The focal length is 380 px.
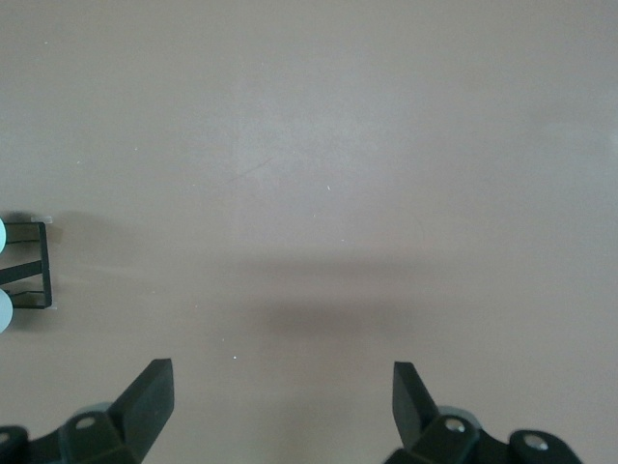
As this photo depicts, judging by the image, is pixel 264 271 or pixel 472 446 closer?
pixel 472 446

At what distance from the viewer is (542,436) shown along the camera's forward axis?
0.318ft

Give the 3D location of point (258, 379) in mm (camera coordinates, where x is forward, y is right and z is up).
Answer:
(586, -84, -229)

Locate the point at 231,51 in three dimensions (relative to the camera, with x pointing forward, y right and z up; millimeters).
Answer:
(528, -114, 258)

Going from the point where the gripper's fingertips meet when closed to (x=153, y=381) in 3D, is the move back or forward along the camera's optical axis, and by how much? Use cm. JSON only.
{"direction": "back", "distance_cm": 3.3}

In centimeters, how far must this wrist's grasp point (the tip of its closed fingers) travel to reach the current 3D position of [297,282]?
40.4

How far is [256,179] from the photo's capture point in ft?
1.80

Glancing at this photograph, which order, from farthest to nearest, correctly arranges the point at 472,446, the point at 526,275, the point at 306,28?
the point at 526,275, the point at 306,28, the point at 472,446

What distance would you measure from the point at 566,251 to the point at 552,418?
26.9cm

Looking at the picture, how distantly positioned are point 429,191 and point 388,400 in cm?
33.2

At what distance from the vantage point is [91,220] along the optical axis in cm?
55.8

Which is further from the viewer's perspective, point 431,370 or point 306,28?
point 431,370

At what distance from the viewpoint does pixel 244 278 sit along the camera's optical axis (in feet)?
1.86

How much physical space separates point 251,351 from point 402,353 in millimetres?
234

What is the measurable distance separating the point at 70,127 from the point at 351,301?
48.8cm

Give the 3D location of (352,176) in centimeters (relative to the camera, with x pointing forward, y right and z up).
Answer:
(54.8, 6.1, 8.4)

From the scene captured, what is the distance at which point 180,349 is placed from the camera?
58.1cm

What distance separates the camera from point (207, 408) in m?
0.59

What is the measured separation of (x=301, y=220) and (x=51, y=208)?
0.38m

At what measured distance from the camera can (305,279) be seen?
0.57m

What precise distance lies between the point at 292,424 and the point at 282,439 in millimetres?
30

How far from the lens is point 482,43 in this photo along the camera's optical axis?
0.53 metres

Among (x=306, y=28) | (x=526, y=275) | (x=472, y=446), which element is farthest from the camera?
(x=526, y=275)

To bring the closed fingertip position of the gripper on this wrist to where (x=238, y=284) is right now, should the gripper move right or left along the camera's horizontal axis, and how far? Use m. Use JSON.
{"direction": "left", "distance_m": 0.101}

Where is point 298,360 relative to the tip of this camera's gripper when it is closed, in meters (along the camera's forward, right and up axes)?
(0.418, -0.009, -0.137)

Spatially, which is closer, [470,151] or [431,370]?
[470,151]

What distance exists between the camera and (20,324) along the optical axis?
0.58m
